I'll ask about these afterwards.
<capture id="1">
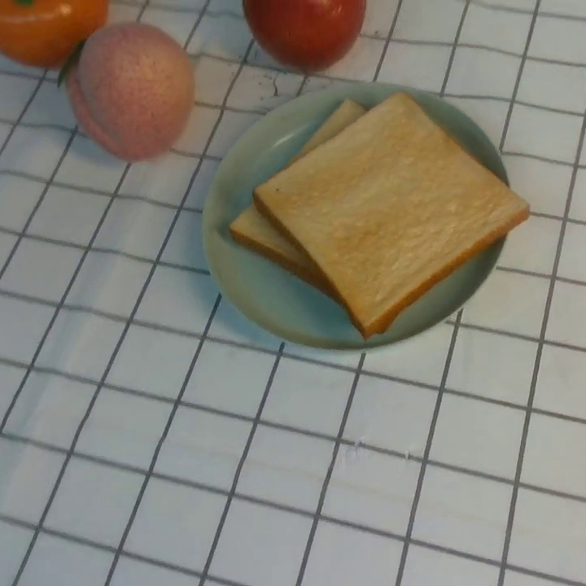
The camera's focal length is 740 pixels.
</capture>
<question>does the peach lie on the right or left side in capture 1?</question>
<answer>Left</answer>
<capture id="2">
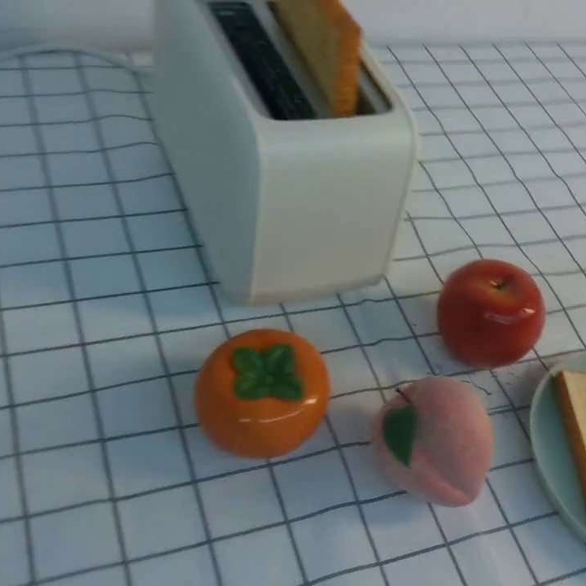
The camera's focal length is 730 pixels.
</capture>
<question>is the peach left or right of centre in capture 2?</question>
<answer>Right</answer>
